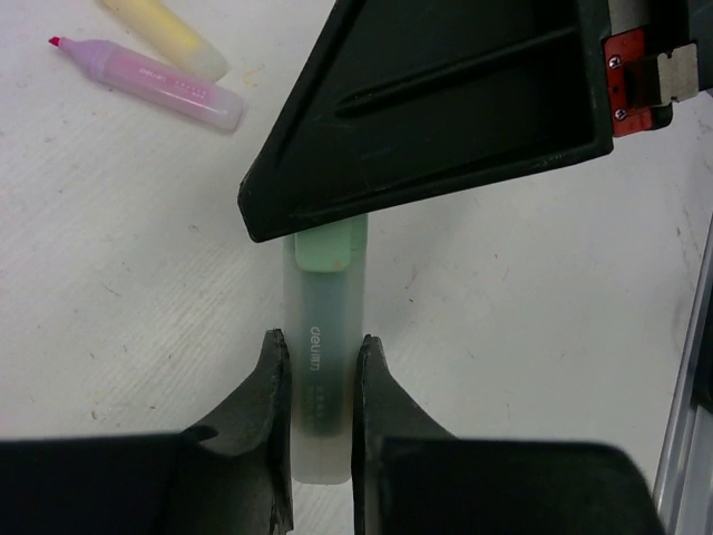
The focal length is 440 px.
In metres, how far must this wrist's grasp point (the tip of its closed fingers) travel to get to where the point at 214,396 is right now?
0.099

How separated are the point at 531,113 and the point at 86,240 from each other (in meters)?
0.214

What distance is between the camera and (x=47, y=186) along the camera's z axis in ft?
0.706

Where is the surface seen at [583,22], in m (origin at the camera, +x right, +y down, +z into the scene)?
(0.039, -0.045, 0.077)

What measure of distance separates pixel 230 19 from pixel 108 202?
14.9 centimetres

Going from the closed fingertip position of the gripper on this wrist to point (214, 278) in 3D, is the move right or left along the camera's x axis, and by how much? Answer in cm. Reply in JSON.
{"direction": "left", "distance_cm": 7.1}

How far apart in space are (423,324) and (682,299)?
0.241 meters

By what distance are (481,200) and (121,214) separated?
8.95 inches

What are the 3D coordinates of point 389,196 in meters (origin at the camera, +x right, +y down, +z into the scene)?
(0.006, -0.017, 0.098)

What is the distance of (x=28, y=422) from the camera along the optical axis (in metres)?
0.185

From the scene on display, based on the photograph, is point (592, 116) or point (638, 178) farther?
point (638, 178)

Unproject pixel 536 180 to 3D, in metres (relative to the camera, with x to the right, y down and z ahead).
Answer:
(0.133, -0.070, 0.334)

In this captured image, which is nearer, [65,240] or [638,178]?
[65,240]

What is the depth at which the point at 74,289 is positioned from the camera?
20.6cm

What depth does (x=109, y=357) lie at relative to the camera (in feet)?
0.665

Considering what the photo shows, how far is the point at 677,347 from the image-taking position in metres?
0.334

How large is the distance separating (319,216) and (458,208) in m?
0.213

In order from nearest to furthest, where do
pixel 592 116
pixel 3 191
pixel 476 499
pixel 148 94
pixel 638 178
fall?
pixel 476 499
pixel 592 116
pixel 3 191
pixel 148 94
pixel 638 178

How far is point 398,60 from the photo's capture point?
9.0 centimetres

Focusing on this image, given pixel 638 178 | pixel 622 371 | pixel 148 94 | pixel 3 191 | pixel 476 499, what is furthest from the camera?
pixel 638 178

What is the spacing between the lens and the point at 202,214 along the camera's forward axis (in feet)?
0.780

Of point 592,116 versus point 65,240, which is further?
point 65,240

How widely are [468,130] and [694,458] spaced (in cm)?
33.9

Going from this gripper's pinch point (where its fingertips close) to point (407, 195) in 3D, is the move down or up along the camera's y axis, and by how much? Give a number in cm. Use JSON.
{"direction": "up", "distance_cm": 4.1}

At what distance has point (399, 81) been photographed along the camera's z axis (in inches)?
3.56

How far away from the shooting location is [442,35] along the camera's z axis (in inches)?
3.45

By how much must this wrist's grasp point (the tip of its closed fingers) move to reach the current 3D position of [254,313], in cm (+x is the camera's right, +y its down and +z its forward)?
(-5.0, -0.2, 8.3)
